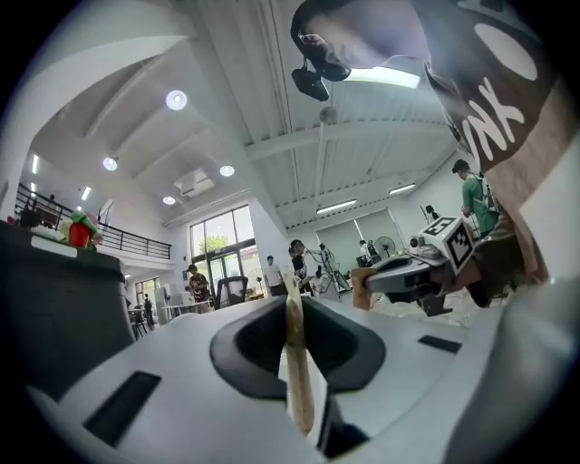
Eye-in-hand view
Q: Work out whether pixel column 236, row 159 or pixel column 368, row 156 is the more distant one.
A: pixel column 368, row 156
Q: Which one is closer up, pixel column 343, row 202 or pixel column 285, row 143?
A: pixel column 285, row 143
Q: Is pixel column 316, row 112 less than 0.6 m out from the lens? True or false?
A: false
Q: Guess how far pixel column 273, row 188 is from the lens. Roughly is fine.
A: 2.7 m
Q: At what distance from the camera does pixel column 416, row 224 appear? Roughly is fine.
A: 4.6 m
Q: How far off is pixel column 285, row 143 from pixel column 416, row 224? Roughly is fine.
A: 6.2 m
